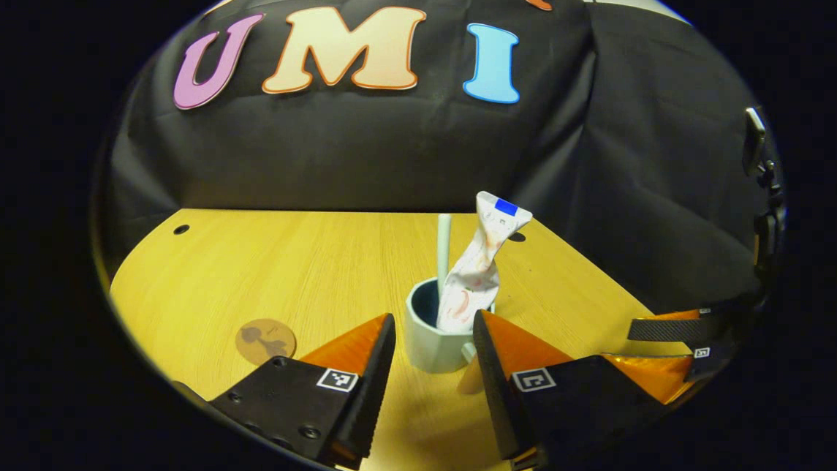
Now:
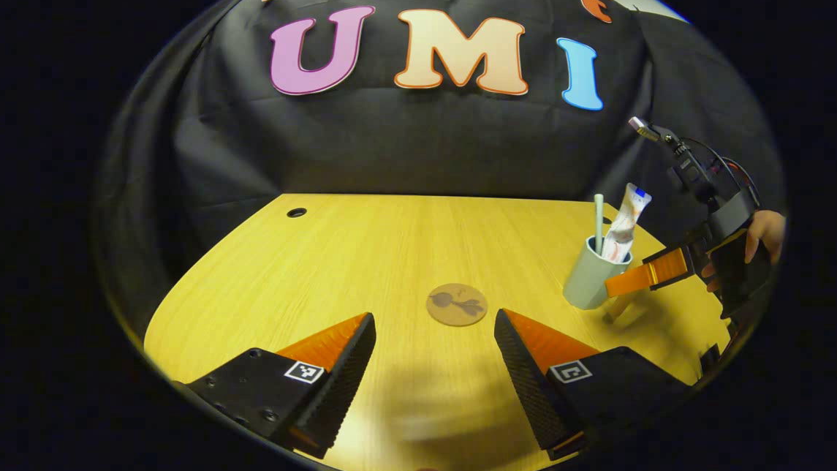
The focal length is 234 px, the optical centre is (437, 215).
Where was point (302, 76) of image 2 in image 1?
[193, 90]
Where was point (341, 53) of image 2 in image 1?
[224, 64]
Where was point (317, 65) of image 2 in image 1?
[205, 78]
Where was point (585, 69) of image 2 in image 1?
[499, 56]
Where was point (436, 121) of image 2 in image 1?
[304, 127]
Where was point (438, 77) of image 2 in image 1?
[307, 77]
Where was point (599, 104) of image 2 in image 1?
[513, 97]
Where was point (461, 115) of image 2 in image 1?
[333, 118]
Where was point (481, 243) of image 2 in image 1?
[330, 272]
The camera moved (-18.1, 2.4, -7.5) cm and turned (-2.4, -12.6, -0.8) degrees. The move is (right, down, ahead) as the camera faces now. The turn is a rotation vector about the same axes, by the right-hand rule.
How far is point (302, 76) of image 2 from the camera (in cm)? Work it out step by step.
Match in image 1: (193, 90)
Lens distortion: too large to triangulate
Depth ~ 39.4 cm
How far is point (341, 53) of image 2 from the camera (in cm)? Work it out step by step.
Match in image 1: (224, 64)
Lens distortion: too large to triangulate
Depth ~ 38.3 cm
